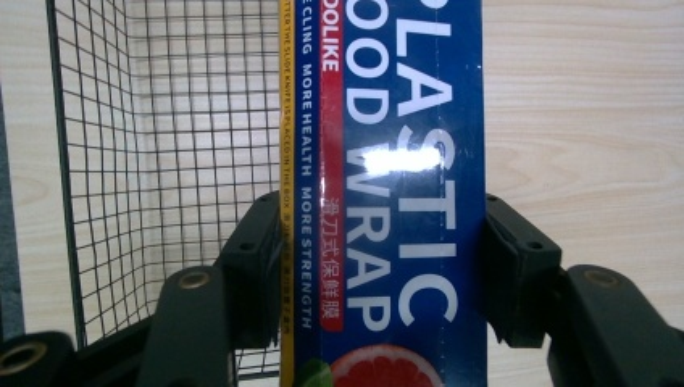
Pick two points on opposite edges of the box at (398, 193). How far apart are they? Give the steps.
Physical size ≈ 4.8 cm
Endpoints: (281, 193), (484, 193)
Size in the image = 484 − 281 = 203 px
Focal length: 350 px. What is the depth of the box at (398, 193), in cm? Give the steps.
Depth = focal length × physical size ÷ size in the image = 350 × 4.8 ÷ 203 = 8.3 cm
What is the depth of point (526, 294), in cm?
7.1
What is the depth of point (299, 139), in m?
0.08
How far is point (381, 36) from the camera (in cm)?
8.2
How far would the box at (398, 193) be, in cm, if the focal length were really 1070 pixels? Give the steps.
Depth = focal length × physical size ÷ size in the image = 1070 × 4.8 ÷ 203 = 25.3 cm
